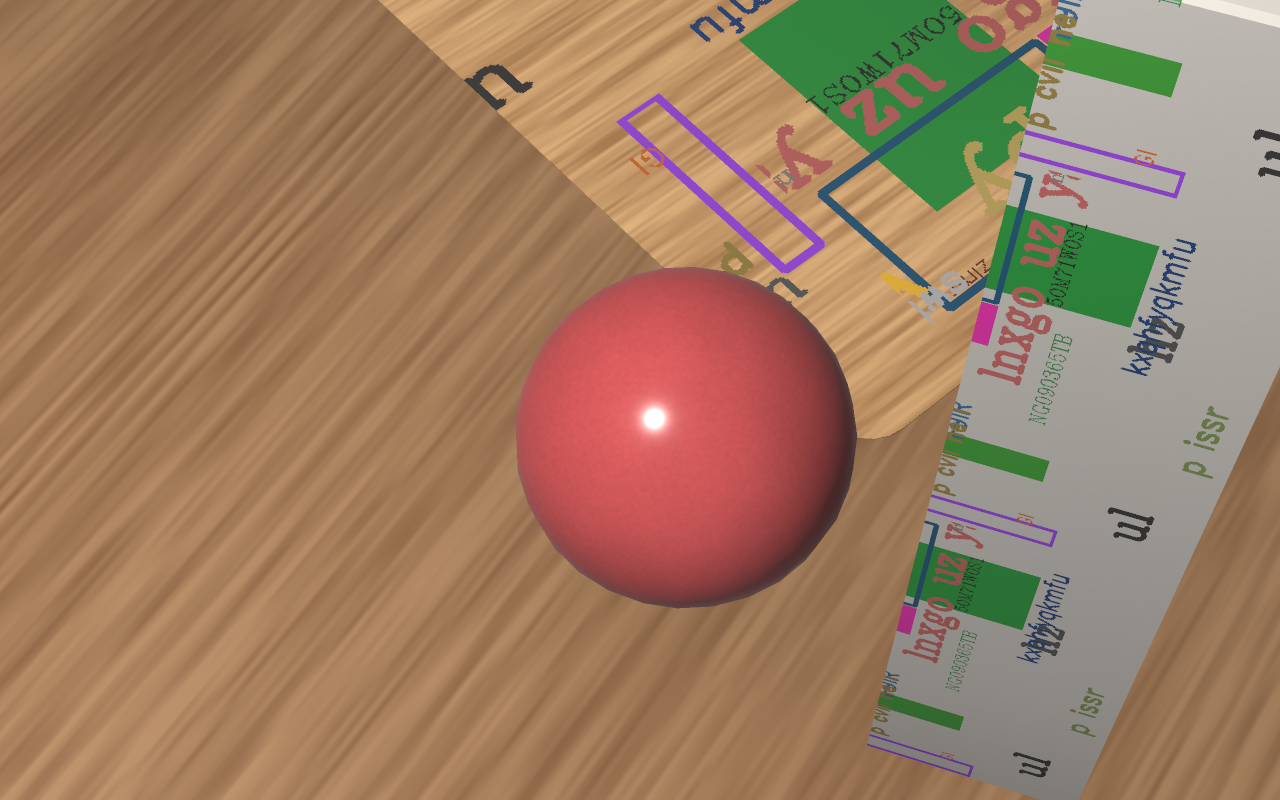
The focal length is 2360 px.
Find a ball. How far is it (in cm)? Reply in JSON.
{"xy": [685, 437], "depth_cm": 36.5}
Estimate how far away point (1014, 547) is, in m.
0.33
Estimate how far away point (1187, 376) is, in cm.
28.3
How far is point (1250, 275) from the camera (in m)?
0.26
